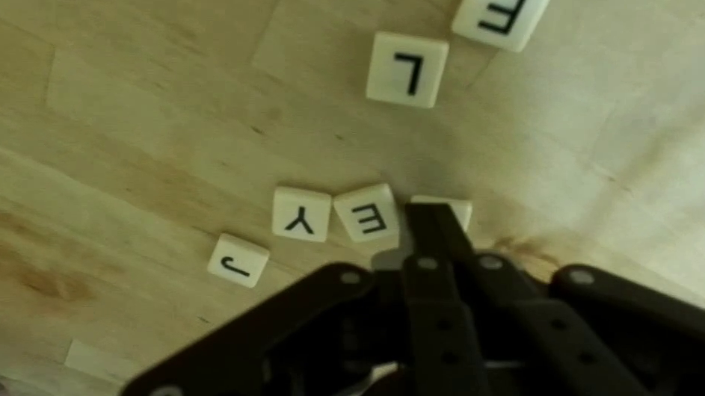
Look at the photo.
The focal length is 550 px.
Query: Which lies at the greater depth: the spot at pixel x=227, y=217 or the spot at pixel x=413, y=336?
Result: spot at pixel x=227, y=217
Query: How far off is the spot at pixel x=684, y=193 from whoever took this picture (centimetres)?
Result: 16.5
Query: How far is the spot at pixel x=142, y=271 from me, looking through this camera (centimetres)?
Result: 20.9
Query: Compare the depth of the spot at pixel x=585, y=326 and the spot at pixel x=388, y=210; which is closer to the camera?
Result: spot at pixel x=585, y=326
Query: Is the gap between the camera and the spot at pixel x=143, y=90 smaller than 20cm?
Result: yes
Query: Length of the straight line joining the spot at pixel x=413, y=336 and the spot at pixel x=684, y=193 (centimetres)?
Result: 11.4
